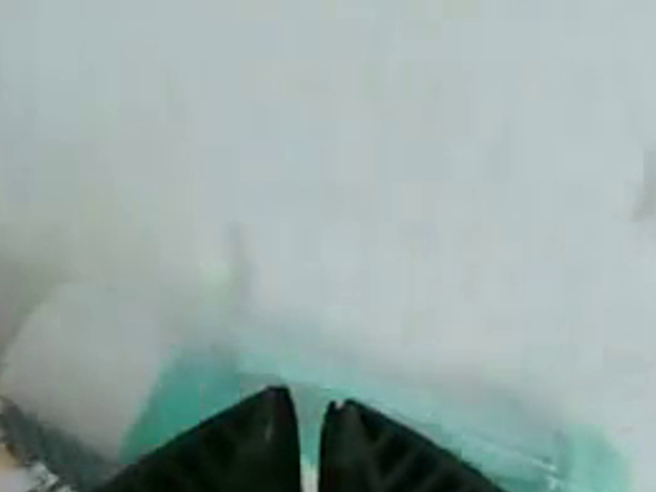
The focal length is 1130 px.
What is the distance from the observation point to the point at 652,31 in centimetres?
19.7

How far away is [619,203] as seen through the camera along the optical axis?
19.2 centimetres

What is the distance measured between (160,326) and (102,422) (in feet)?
0.058

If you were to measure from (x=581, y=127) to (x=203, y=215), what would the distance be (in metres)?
0.066

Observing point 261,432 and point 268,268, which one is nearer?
point 261,432

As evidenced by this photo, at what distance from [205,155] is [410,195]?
0.116 feet

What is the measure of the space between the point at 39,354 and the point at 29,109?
0.137 feet

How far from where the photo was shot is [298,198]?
0.193 metres

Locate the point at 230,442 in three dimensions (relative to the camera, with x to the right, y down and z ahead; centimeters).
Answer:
(-1.0, 2.1, 12.2)

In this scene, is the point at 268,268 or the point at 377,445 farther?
the point at 268,268

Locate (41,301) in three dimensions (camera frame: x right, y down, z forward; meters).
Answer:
(-0.047, 0.009, 0.190)

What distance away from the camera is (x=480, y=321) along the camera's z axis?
0.189 metres

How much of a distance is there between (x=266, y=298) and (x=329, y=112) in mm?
34

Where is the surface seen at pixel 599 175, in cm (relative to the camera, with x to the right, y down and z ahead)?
(4.6, -1.2, 19.3)

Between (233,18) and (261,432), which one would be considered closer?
(261,432)

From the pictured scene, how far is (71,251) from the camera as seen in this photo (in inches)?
7.53

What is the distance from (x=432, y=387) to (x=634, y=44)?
0.070 metres

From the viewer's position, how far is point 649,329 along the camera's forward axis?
0.189 metres

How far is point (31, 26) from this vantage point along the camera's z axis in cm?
19.7

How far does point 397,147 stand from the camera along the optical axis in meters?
0.194

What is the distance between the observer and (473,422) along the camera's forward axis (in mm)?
188
